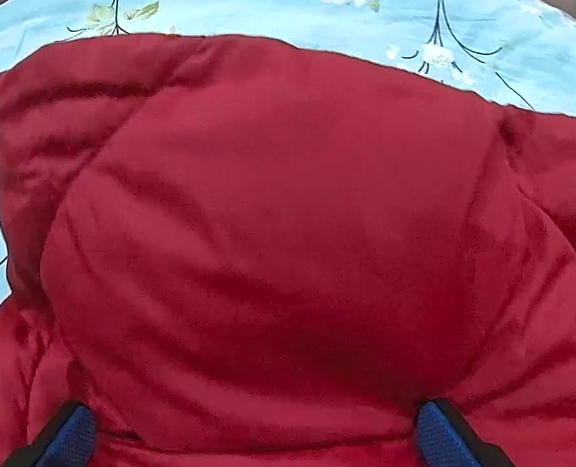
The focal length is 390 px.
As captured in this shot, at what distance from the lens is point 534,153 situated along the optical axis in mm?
121

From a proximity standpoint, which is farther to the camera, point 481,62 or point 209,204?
point 481,62

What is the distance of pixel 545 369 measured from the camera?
0.315ft

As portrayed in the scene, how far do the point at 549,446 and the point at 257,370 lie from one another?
9.5 centimetres

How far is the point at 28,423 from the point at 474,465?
0.120 meters

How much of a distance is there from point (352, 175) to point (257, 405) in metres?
0.064

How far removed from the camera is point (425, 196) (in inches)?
3.83

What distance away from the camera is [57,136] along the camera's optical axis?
102mm

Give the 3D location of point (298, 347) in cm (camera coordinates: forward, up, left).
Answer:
(9.6, -2.9, -0.3)

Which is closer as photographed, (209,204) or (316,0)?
(209,204)

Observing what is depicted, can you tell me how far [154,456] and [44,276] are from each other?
0.063 meters

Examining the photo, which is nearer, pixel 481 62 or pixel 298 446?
pixel 298 446

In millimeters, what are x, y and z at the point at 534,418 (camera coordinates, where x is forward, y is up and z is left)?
(94, -54, -78)

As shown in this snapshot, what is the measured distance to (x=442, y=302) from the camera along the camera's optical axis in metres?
0.098

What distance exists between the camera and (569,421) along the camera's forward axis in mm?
91

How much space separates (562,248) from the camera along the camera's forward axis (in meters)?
0.108

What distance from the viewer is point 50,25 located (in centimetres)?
23.4

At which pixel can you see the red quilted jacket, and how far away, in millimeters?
(282, 251), 93 millimeters
